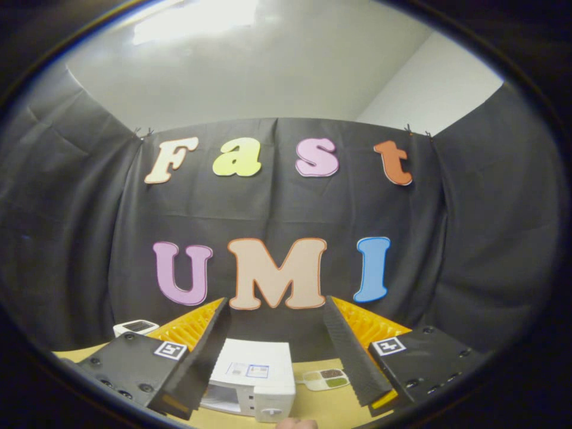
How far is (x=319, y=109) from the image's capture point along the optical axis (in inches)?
71.95

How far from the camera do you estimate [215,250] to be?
2.239ft

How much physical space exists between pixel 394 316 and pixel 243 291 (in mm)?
670

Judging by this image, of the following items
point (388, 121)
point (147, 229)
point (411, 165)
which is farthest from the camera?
point (388, 121)

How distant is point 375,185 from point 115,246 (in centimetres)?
126.0

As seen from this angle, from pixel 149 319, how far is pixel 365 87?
2.54 m

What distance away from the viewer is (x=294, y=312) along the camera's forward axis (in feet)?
2.06

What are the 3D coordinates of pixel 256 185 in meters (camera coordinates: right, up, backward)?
(-0.120, 0.137, -0.762)

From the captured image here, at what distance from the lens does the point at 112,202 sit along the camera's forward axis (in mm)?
662

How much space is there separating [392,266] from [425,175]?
53.3cm

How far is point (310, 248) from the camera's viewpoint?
69.3 cm

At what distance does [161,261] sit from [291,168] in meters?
0.71

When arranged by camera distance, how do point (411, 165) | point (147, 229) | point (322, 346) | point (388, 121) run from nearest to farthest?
point (322, 346)
point (147, 229)
point (411, 165)
point (388, 121)

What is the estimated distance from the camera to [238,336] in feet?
1.94

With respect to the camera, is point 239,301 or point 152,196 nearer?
point 239,301

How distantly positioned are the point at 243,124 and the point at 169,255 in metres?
0.80

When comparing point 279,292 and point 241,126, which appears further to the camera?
point 241,126

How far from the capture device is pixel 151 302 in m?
0.59

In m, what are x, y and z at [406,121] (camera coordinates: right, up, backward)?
(0.926, 0.804, -1.066)

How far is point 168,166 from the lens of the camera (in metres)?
0.79

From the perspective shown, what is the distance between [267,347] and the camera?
1.414ft

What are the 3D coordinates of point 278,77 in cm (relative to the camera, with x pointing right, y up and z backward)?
(-4.7, 153.9, -141.9)
